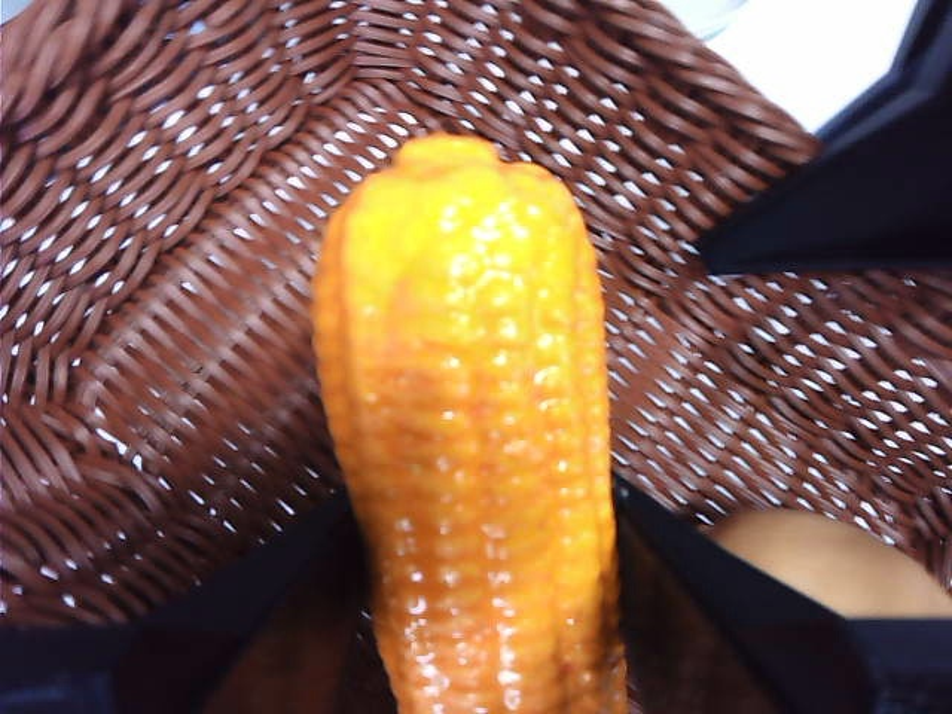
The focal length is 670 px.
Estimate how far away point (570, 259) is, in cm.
10.0
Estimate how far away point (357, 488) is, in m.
0.104
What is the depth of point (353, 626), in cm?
11.4
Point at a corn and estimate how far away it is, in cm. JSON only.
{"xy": [461, 338], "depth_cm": 9.2}
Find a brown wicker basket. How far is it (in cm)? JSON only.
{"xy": [186, 140], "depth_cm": 17.3}
